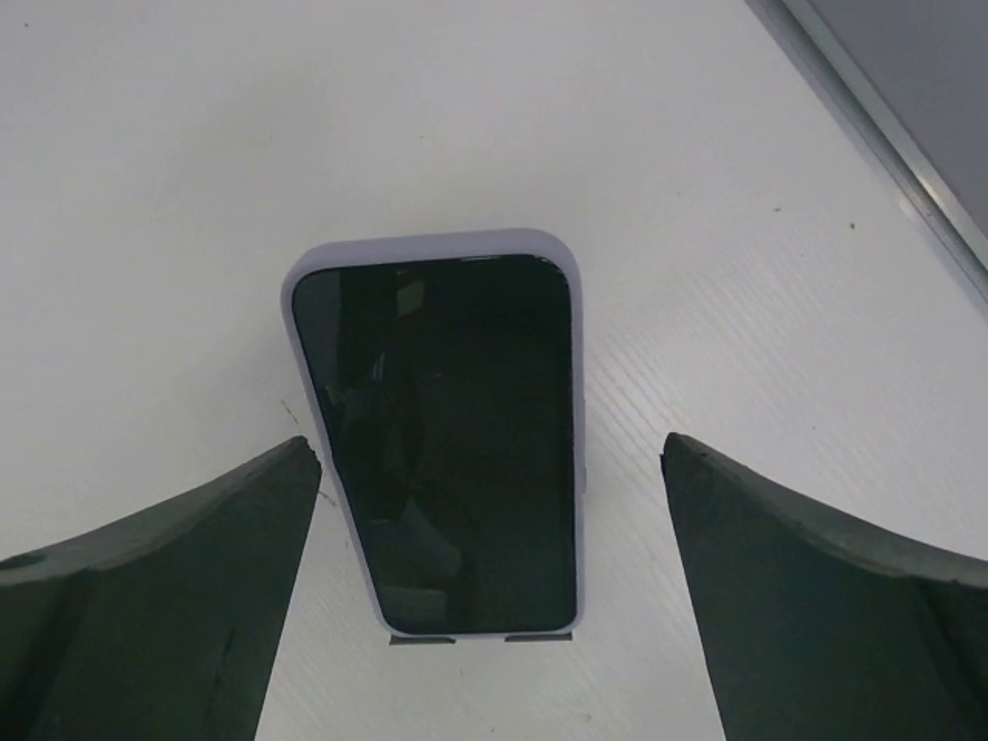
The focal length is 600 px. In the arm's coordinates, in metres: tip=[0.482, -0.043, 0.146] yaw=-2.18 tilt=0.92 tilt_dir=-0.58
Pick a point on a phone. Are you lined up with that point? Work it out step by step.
Phone: pixel (437, 343)
Where the gripper would land, going straight down: (496, 442)
Error right in the picture ~ -0.014 m
Error up in the picture ~ 0.028 m
Picture right, in the arm's axes = (cos(yaw), sin(yaw)) = (cos(-2.18), sin(-2.18)) = (-0.572, -0.820)
Picture up, in the arm's axes = (-sin(yaw), cos(yaw)) = (0.820, -0.572)
Move = error right * picture right + error up * picture up = -0.014 * (-0.572, -0.820) + 0.028 * (0.820, -0.572) = (0.031, -0.005) m
Target = tip + move = (0.482, -0.043) + (0.031, -0.005) = (0.513, -0.048) m
Length of the move = sqrt(0.031**2 + (-0.005)**2) = 0.031 m
Lined up (within 0.02 m)? 0.031 >= 0.02, so no
